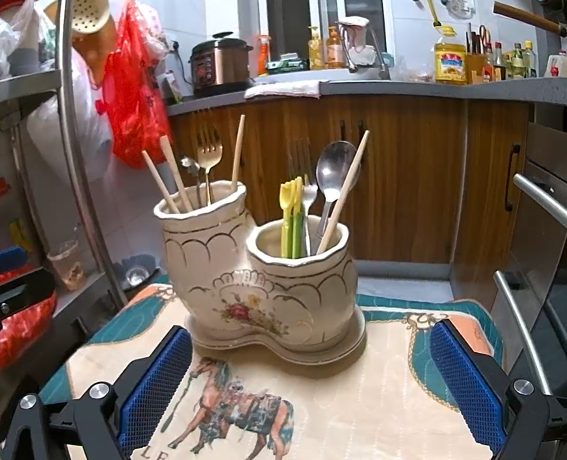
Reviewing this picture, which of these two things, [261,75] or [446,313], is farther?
[261,75]

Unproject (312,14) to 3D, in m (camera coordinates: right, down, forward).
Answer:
(0.135, -1.267, 1.402)

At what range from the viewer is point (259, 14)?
148.2 centimetres

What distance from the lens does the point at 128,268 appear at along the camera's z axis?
993 mm

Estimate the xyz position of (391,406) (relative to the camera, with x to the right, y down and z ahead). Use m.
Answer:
(0.084, 0.143, 0.197)

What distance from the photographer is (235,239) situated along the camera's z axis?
235 millimetres

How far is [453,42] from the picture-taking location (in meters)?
1.031

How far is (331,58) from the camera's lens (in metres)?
1.403

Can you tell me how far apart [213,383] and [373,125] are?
3.105 feet

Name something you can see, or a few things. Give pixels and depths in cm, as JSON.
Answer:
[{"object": "gold fork", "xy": [209, 156], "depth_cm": 28.8}, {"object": "steel spoon", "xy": [334, 171], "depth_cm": 25.2}]

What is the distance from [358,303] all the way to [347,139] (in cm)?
80.4

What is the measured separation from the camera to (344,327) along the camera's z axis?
0.246 metres

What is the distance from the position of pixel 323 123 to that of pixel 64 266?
0.904 meters

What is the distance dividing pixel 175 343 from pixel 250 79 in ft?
4.768

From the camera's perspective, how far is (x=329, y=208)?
26.0cm

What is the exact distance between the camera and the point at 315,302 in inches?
8.39

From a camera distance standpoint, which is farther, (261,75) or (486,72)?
(261,75)

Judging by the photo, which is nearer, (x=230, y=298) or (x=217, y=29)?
(x=230, y=298)
